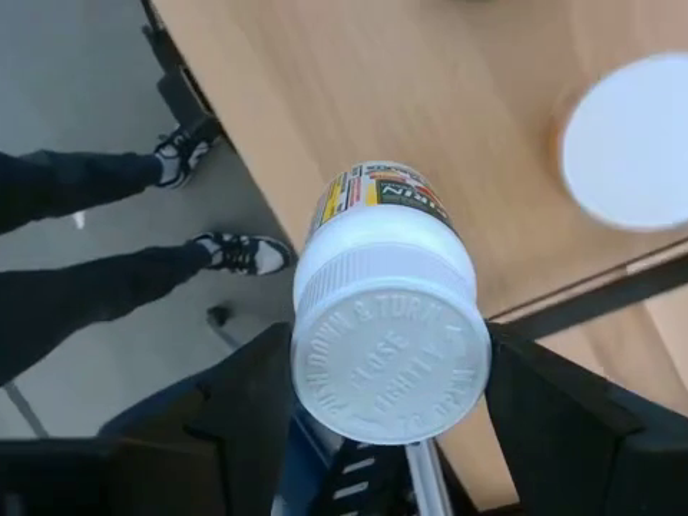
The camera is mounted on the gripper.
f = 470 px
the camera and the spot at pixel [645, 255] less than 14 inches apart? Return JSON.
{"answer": true}
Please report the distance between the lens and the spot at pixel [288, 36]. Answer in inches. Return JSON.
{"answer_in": 7.9}
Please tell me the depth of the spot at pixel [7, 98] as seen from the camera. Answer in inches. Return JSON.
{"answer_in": 53.2}
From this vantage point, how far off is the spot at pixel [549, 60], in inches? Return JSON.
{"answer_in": 6.8}
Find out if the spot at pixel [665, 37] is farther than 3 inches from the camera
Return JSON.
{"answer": true}
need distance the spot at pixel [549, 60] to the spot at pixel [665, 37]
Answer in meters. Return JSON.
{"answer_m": 0.038}
